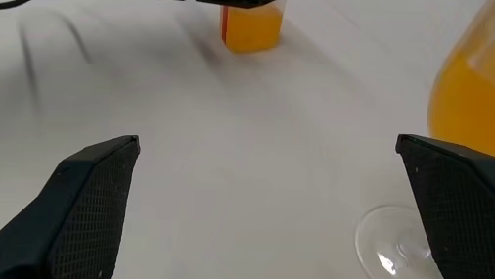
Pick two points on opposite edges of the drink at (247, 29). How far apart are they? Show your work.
Actual size ≈ 5.7 cm
Edges: (223, 31), (280, 27)
Size in the image = √((280 − 223)² + (31 − 27)²) = 57 px
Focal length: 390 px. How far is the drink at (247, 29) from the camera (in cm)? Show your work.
Distance = focal length × actual size ÷ size in the image = 390 × 5.7 ÷ 57 = 39.0 cm
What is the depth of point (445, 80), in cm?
15.7
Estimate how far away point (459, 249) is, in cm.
7.6
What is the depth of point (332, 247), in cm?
24.6
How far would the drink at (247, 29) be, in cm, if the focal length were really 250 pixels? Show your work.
Distance = focal length × actual size ÷ size in the image = 250 × 5.7 ÷ 57 = 25.0 cm
